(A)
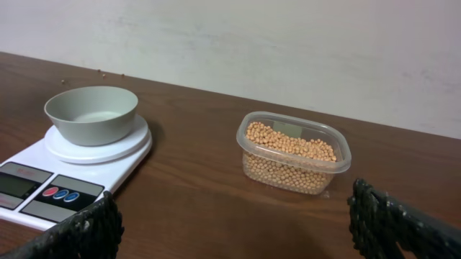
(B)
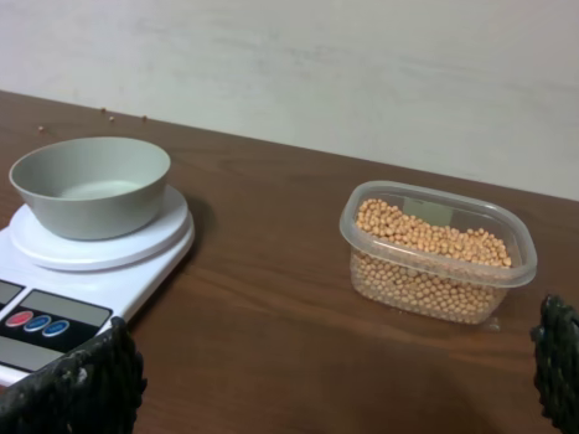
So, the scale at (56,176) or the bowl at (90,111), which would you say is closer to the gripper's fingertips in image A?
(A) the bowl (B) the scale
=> (B)
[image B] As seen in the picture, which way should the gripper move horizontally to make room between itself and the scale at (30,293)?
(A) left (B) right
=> (B)
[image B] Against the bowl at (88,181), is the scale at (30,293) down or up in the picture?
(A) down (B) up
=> (A)
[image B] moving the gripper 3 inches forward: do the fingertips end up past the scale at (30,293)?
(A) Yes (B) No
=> (B)
